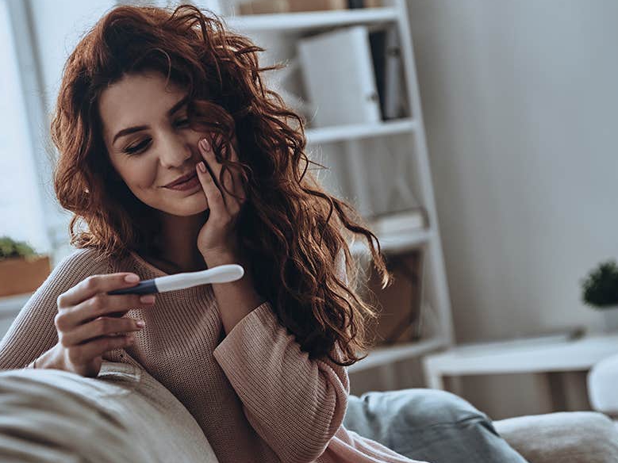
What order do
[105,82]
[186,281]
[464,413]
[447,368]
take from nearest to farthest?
1. [186,281]
2. [105,82]
3. [464,413]
4. [447,368]

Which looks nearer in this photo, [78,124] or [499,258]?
[78,124]

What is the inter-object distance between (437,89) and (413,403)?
220 centimetres

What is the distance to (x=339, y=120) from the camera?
133 inches

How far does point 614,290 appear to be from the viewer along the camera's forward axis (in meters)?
3.05

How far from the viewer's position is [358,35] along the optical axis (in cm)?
328

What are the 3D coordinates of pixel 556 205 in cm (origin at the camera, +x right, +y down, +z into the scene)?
(79, -8, 337)

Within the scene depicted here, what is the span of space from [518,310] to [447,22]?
1003 millimetres

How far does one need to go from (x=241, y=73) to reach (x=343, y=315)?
33cm

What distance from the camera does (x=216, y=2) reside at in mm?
3208

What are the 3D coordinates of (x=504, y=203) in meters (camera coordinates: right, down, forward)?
(0.65, -0.09, 3.51)

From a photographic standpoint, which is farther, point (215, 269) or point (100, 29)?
point (100, 29)

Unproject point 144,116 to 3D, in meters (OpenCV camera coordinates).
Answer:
(-0.19, -0.14, 1.24)

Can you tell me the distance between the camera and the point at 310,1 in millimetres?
3343

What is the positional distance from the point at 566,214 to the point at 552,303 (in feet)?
0.99

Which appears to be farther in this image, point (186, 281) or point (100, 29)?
point (100, 29)

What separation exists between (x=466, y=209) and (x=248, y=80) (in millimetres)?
2361

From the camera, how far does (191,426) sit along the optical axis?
1.00m

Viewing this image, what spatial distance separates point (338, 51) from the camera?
10.8 feet

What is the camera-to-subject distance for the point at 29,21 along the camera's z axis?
10.7 ft

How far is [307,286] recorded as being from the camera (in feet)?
4.31

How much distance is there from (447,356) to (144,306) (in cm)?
227

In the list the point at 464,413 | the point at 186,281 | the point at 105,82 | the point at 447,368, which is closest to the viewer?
the point at 186,281
